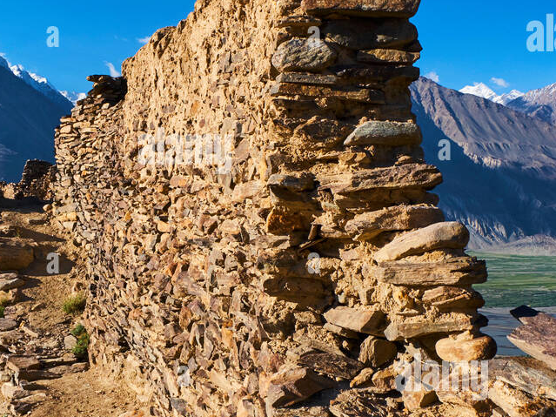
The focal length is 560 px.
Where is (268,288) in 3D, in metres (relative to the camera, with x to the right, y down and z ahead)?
(-0.09, 0.64, 4.57)

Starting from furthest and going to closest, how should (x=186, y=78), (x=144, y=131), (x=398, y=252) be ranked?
(x=144, y=131) > (x=186, y=78) > (x=398, y=252)

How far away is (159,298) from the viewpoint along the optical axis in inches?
268

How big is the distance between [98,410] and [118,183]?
3380 millimetres

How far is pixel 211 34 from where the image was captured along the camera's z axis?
5.80 meters

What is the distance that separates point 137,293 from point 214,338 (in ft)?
7.47

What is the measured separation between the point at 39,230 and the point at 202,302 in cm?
875

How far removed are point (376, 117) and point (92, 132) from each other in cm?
730

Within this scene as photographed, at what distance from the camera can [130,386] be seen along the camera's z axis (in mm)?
7907

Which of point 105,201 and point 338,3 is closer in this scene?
point 338,3

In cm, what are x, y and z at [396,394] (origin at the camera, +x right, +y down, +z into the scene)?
(77, 126, 401)

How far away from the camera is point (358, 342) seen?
14.2 ft

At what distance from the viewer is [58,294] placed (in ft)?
35.2

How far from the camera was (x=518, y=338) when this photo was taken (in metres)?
3.37

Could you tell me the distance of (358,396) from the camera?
402cm

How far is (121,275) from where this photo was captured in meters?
8.12

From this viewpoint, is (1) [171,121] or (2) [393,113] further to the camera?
(1) [171,121]

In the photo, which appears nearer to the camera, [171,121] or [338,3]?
[338,3]

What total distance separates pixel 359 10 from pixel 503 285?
5982 centimetres

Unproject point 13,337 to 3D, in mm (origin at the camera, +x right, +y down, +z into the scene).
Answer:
(-4565, 2237, 9130)

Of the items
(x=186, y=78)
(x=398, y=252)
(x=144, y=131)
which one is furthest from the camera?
(x=144, y=131)

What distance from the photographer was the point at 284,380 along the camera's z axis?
416cm

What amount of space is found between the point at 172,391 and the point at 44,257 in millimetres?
6692
